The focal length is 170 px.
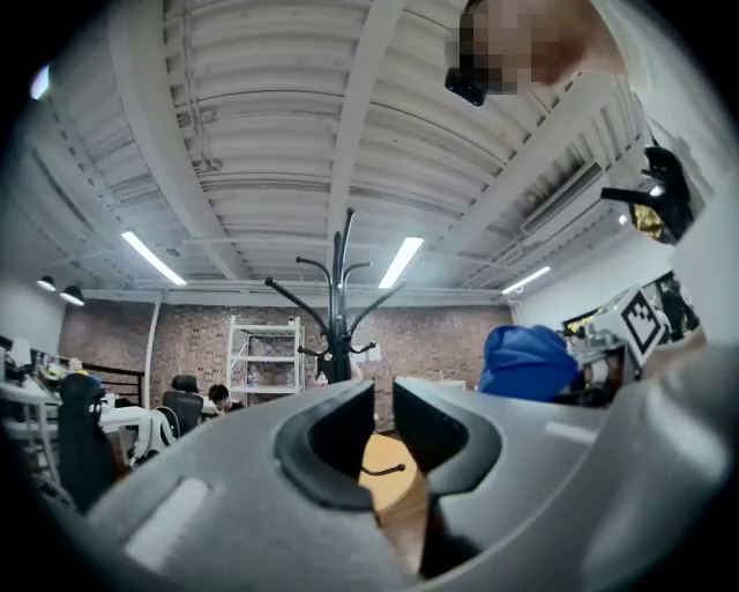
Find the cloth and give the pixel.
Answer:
[528, 362]

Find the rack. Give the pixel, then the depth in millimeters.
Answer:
(336,302), 439 millimeters

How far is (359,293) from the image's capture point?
2956 millimetres

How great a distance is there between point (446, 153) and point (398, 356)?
9.450 ft

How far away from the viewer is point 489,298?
4046 millimetres

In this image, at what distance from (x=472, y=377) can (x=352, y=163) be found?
4.005 metres

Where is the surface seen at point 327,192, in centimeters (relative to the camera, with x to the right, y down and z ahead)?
(-45.6, -100.5, 153.4)

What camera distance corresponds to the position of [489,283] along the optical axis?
376.6 centimetres

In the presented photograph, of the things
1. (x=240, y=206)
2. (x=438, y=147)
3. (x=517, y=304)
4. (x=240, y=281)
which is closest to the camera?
(x=438, y=147)

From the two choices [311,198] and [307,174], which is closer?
[307,174]

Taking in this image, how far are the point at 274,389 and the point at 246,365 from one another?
31.42 inches

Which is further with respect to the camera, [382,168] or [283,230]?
[283,230]

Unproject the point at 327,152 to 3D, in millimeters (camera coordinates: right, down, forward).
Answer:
(-378, -1162, 1157)

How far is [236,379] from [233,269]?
1.649m

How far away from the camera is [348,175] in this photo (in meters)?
1.192

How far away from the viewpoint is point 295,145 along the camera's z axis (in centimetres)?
105.0

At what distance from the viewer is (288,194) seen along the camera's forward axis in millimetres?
1478

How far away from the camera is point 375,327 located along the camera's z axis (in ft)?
9.935

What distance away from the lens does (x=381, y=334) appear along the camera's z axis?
3000mm
